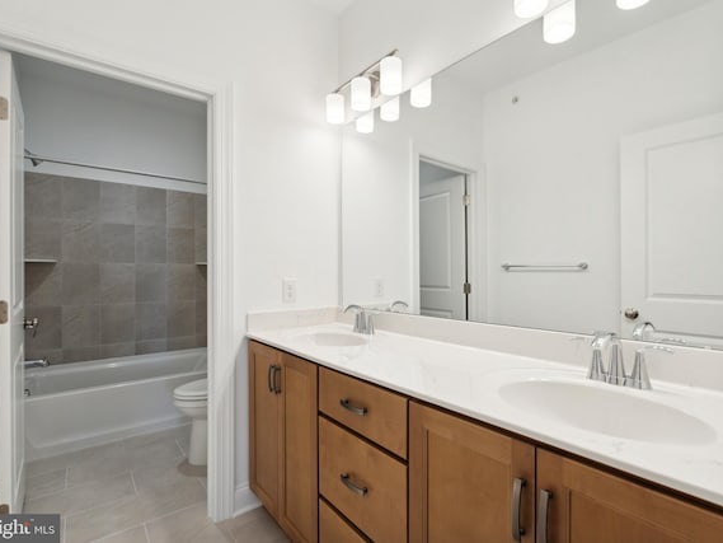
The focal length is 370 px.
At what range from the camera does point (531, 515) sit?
2.18ft

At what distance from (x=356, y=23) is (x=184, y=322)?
2.82 metres

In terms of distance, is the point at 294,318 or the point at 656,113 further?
the point at 294,318

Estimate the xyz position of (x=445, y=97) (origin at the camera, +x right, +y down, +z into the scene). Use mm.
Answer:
(368, -757, 1579)

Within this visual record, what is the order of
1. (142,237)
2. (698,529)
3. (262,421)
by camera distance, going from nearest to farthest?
1. (698,529)
2. (262,421)
3. (142,237)

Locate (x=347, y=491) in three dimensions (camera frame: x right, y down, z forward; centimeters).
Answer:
(-4, 68, 114)

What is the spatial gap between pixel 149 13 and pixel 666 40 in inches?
74.6

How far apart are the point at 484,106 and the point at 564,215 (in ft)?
1.79

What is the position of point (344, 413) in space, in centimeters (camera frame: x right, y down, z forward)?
(-5, 45, 116)

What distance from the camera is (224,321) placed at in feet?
5.77

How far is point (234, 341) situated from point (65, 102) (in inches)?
98.4

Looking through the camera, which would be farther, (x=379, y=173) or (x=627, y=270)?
(x=379, y=173)

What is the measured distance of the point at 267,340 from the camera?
162 cm

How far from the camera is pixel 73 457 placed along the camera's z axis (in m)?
2.33

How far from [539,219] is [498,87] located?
1.76 ft

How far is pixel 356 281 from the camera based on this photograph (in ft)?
6.75

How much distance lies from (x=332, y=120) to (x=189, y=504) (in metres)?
2.10

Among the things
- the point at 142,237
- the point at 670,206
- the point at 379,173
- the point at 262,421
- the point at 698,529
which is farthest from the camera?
the point at 142,237

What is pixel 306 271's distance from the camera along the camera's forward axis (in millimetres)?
2029

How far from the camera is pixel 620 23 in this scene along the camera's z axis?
1.05 metres

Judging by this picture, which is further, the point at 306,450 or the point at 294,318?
the point at 294,318

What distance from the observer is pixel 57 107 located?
2834 millimetres

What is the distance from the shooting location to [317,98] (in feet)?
6.83
